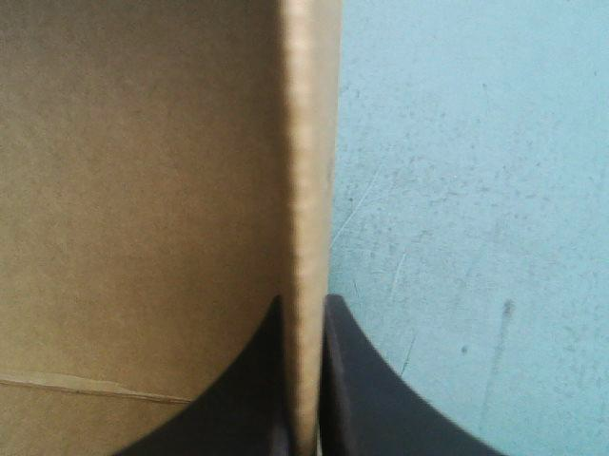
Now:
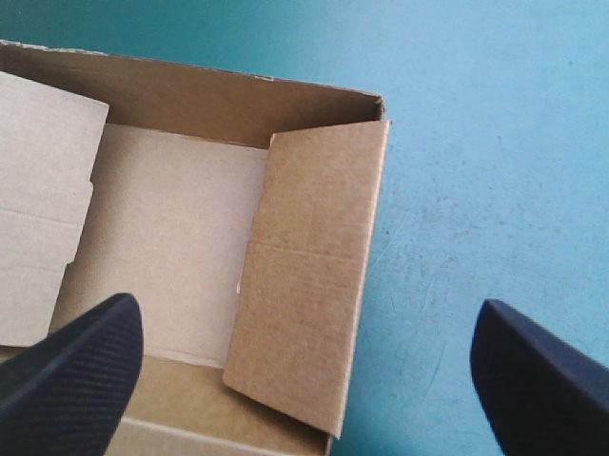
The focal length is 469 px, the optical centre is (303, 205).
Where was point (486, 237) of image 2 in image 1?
[467, 207]
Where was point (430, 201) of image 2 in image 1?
[402, 162]
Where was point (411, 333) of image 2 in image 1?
[376, 322]
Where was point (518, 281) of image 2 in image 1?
[501, 259]
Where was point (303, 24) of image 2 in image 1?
out of view
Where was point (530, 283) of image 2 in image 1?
[515, 261]
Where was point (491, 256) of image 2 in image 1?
[471, 229]
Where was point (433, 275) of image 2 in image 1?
[403, 251]
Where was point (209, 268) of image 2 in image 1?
hidden
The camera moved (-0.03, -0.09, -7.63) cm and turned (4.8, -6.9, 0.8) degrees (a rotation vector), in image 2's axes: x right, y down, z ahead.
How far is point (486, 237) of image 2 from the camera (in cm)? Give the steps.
Match in image 1: (467, 207)
Lens distortion: small
Without the rotation = (467, 207) rotated by (-4.8, 6.9, -0.8) degrees = (535, 245)
Parallax in x = 535 - 486 = 49 px
Pixels from centre = 535 - 303 = 232 px
Depth = (focal length · move right - pixels from centre · move ahead) / parallax = (469 · (-0.03) - 232 · (-7.63)) / 49 = (-14.07 - (-1770.16)) / 49 = 1756.09 / 49 = 35.8 cm
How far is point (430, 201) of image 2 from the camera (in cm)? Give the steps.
Match in image 1: (402, 162)
Lens distortion: small
Without the rotation = (402, 162) rotated by (-4.8, 6.9, -0.8) degrees = (462, 199)
Parallax in x = 462 - 430 = 32 px
Pixels from centre = 462 - 303 = 159 px
Depth = (focal length · move right - pixels from centre · move ahead) / parallax = (469 · (-0.03) - 159 · (-7.63)) / 32 = (-14.07 - (-1213.17)) / 32 = 1199.1 / 32 = 37.5 cm
